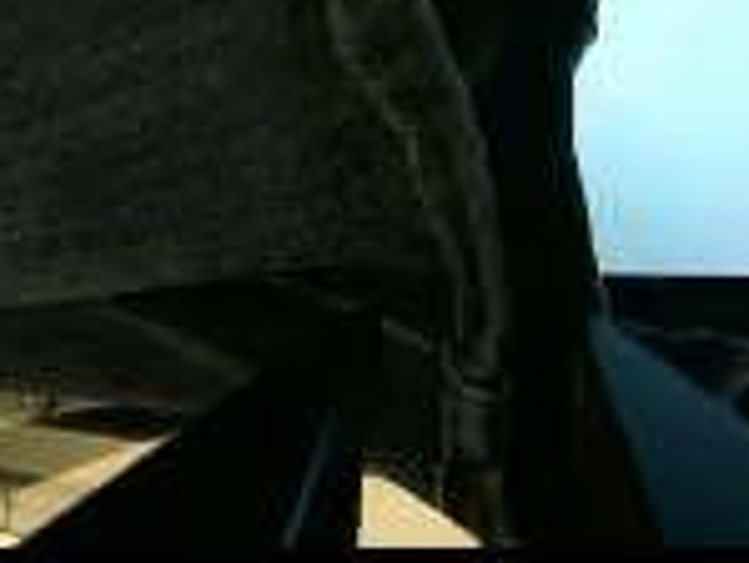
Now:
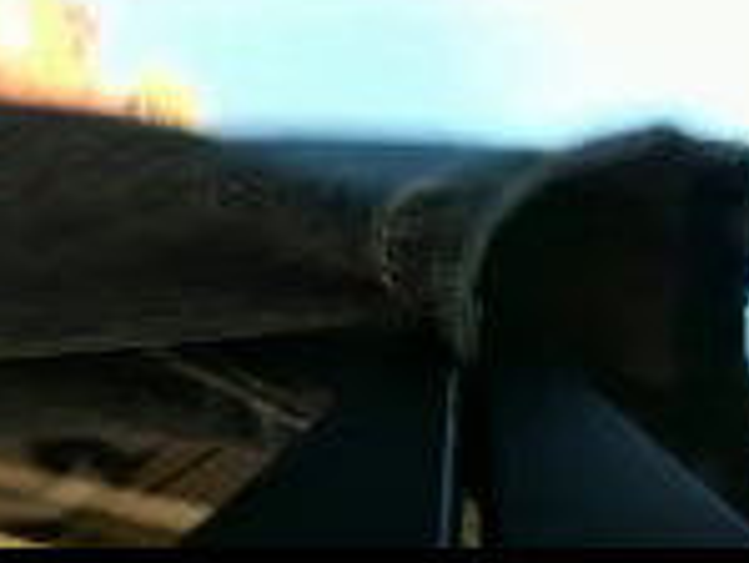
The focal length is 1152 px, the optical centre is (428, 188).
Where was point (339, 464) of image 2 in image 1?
on the gripper
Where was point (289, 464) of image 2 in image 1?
on the gripper
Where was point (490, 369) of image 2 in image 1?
on the gripper
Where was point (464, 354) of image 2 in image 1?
on the gripper
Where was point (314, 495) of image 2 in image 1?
on the gripper
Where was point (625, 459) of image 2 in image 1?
on the gripper
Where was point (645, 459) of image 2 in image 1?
on the gripper
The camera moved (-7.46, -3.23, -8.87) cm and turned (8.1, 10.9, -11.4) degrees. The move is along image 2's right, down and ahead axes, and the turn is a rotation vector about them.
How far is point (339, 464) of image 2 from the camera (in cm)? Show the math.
Match in image 1: it moves with the camera, so can't triangulate
Depth ≈ 11.5 cm
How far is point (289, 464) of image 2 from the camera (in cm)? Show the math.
Match in image 1: it moves with the camera, so can't triangulate
Depth ≈ 11.6 cm
